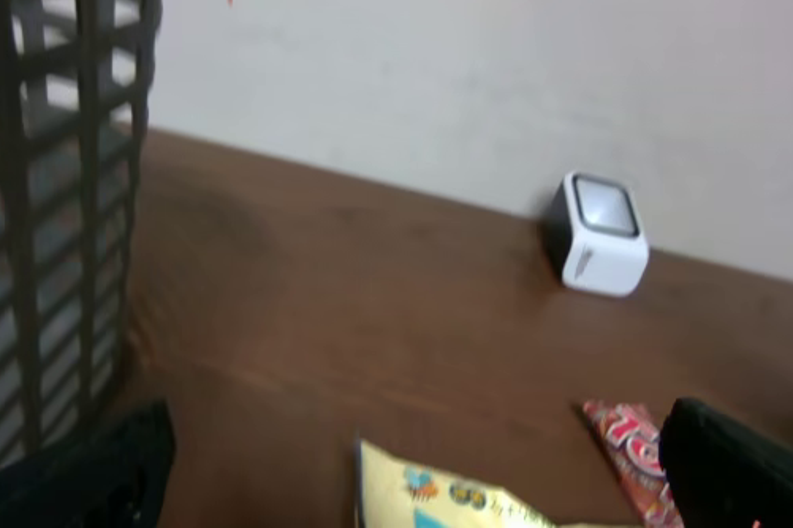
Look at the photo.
1. How much left-right adjustment before the fingers are lined up with the red candy bar?
A) 6 inches left
B) 6 inches right
B) 6 inches right
2. Given the gripper's current pointing direction, how far ahead of the fingertips is the red candy bar?
A) 17 inches
B) 37 inches
C) 8 inches
D) 79 inches
C) 8 inches
3. Determine the vertical component, in the gripper camera image, of the red candy bar's offset from the gripper's pointing line.
A) 8 inches down
B) 8 inches up
A) 8 inches down
